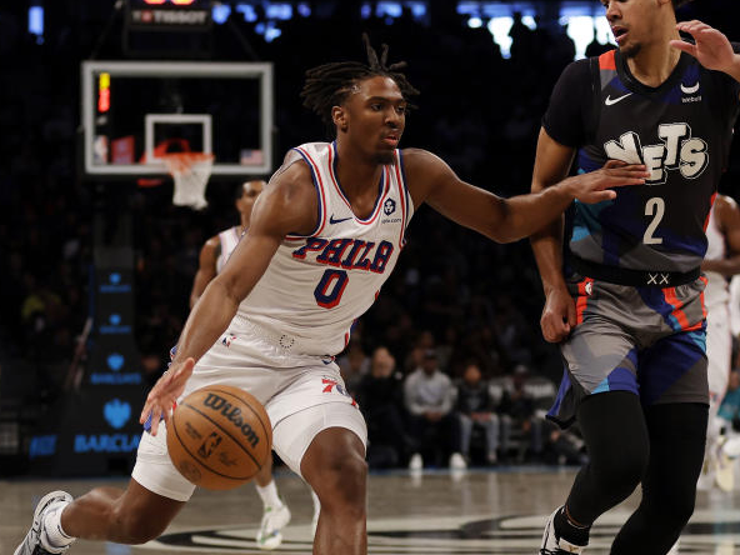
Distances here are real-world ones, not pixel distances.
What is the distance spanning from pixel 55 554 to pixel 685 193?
2.47 meters

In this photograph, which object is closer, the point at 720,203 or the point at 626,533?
the point at 626,533

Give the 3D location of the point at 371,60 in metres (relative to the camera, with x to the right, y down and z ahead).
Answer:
(0.01, -0.70, 5.19)

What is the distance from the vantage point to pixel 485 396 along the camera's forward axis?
16.4 metres

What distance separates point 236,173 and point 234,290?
897 centimetres

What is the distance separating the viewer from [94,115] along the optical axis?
1383 centimetres

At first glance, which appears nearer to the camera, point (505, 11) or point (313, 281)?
point (313, 281)

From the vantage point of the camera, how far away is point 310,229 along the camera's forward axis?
492 centimetres

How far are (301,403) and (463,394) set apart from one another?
37.2 feet

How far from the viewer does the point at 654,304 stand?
16.6 feet

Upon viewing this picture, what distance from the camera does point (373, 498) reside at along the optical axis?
1198cm

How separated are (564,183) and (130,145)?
9.39 m

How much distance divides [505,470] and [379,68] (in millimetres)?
10618

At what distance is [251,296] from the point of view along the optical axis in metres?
5.19

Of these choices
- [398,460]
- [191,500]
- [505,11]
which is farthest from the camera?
[505,11]

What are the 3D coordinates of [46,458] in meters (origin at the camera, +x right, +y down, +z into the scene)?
(-2.92, 1.63, 14.67)

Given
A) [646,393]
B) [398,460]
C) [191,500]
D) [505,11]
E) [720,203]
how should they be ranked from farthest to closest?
[505,11], [398,460], [191,500], [720,203], [646,393]

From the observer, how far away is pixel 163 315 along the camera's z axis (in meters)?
17.1

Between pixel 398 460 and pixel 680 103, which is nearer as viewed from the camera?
pixel 680 103

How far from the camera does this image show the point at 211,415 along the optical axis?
473 cm

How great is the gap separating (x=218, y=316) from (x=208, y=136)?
30.6ft

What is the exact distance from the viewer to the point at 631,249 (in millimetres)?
5062

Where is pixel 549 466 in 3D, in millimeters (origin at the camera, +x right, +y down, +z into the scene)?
(1784, 1884, 15928)
